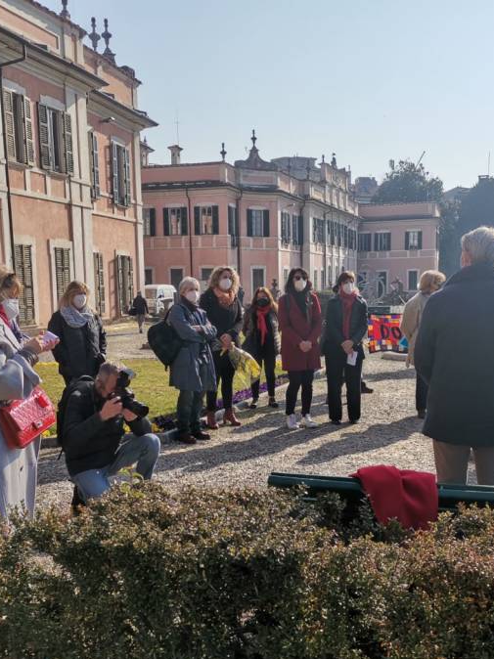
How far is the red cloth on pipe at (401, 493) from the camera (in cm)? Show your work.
Endpoints: (352, 476), (438, 492)
Physical size: about 39.7 cm
Size in the image = sqrt((438 - 352)^2 + (492 - 476)^2) = 87 px
Focal length: about 700 px
Depth = focal length * physical size / size in the image = 700 * 39.7 / 87 = 319.4 cm
